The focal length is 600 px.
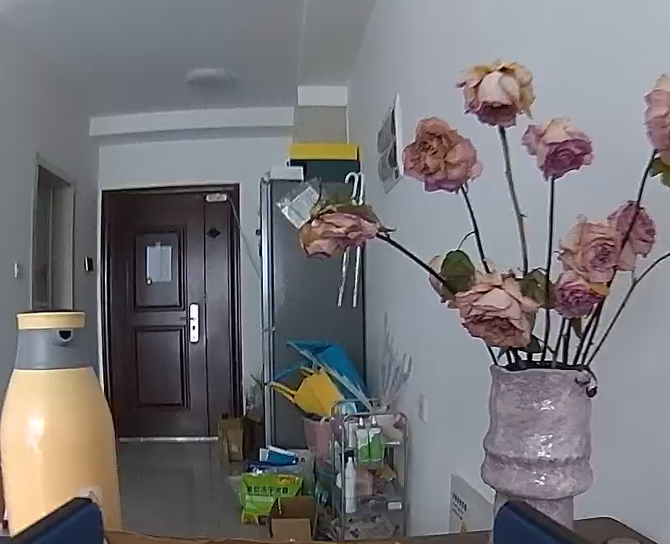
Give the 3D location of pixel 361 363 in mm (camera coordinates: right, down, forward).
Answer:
(146, 499, 3248)

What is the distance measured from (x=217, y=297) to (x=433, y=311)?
319.0 centimetres

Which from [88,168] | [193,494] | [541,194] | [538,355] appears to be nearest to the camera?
[538,355]

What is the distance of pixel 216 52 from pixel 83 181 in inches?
64.63

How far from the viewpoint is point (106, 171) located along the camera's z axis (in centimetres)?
483.0

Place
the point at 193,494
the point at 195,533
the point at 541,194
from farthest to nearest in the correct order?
the point at 193,494 > the point at 195,533 > the point at 541,194

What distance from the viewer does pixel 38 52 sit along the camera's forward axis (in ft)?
10.595

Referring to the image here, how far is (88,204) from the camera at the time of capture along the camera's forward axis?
4545 mm

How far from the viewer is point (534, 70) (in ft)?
3.653

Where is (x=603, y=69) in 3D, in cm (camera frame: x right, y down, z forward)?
(42.7, -33.5, 85.7)

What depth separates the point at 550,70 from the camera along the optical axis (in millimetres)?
1045

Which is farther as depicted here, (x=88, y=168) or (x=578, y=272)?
(x=88, y=168)

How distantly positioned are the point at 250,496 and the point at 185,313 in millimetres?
2342

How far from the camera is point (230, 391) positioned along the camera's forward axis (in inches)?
189.49

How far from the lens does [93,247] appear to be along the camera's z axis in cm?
463.2

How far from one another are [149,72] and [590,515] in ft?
12.420

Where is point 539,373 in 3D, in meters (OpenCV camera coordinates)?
(0.226, 0.106, 0.627)

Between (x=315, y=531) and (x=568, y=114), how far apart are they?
199.5 centimetres

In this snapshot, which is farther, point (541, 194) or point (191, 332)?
point (191, 332)

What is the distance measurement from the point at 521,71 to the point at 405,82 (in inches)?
70.89

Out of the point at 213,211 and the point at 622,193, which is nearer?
the point at 622,193

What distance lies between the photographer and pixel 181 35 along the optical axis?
10.786 feet

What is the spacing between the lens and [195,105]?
179.32 inches
